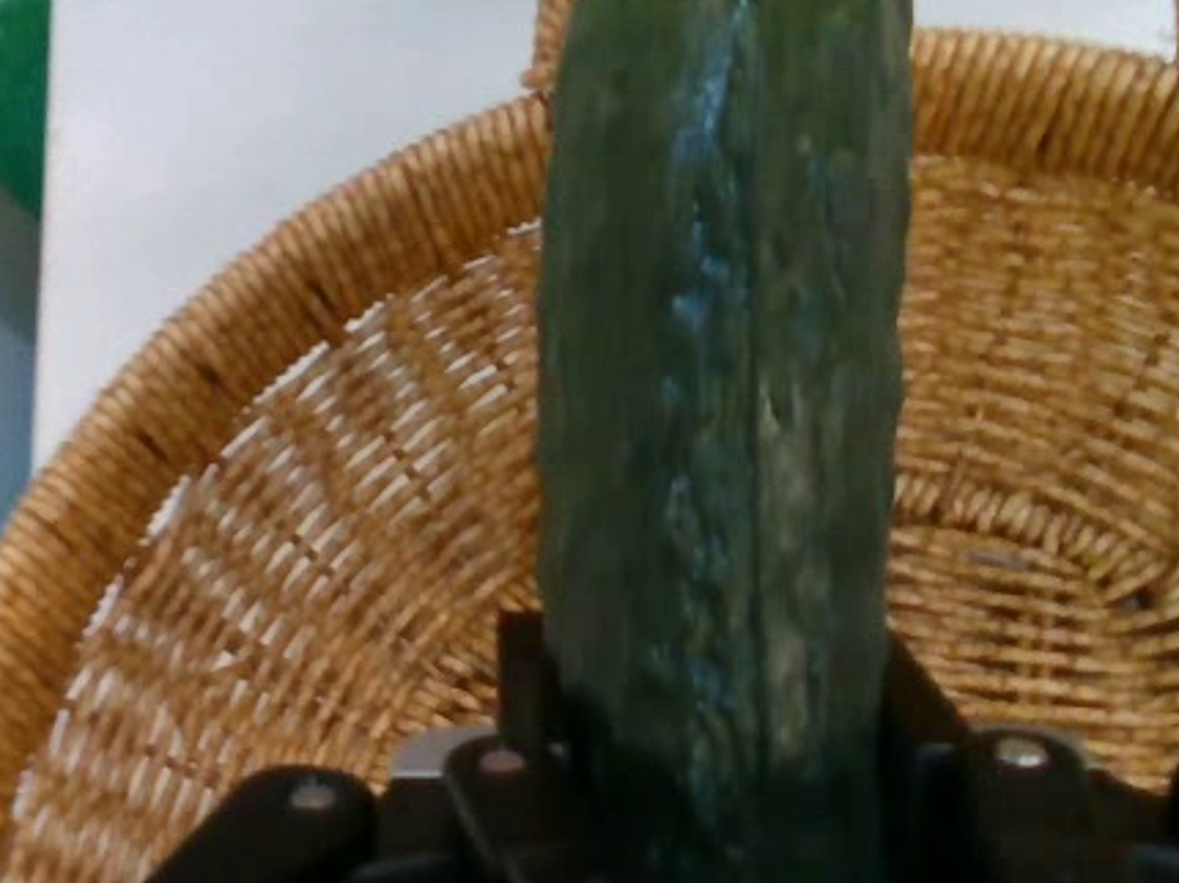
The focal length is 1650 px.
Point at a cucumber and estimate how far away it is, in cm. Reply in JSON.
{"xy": [730, 97], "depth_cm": 13.6}
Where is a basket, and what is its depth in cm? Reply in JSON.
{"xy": [286, 516], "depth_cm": 29.0}
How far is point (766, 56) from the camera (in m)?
0.135
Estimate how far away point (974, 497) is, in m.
0.283
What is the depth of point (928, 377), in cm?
28.4
